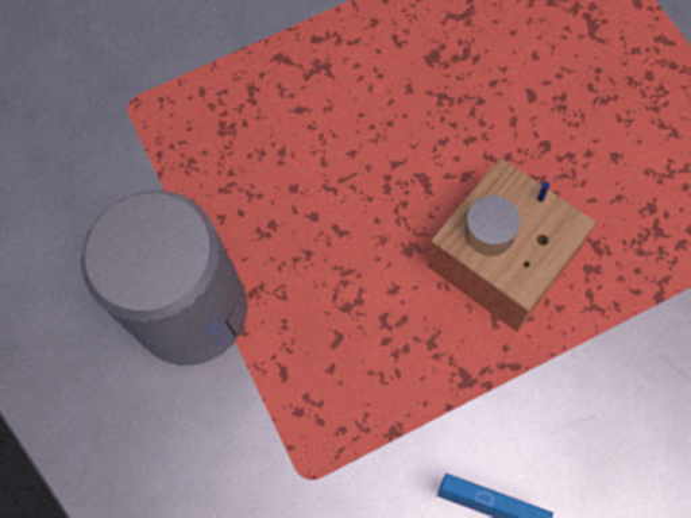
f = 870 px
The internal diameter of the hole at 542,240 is 0.7 cm.
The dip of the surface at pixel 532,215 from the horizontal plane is 0 deg.
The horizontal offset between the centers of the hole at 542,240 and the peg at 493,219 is 3.1 cm.
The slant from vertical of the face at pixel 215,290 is 0 deg.
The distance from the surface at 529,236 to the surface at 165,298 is 21.7 cm.
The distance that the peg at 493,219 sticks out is 2.0 cm.
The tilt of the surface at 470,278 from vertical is 0 deg.
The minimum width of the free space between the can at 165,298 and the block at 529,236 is 11.8 cm.
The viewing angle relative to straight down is 21 deg.
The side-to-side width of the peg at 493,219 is 3.1 cm.
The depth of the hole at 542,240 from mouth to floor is 1.4 cm.
